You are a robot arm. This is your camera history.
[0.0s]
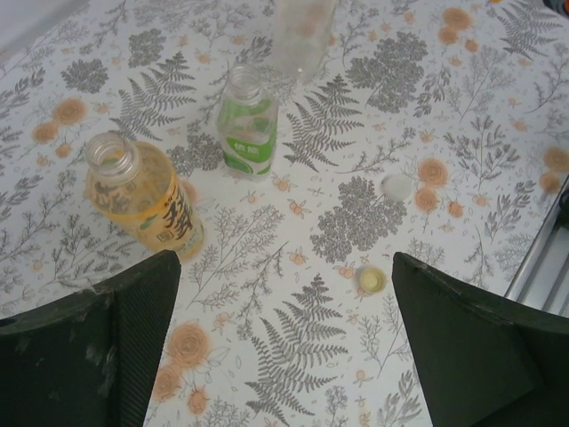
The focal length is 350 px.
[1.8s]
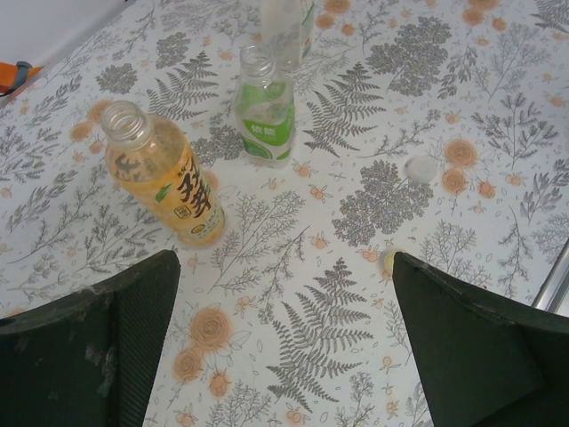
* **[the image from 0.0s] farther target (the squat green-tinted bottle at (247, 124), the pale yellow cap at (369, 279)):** the pale yellow cap
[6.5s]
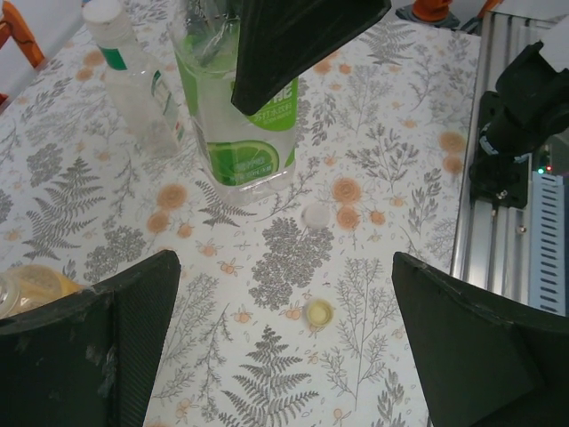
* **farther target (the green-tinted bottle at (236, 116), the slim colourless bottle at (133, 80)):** the slim colourless bottle
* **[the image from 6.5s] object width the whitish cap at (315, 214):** 0.038 m
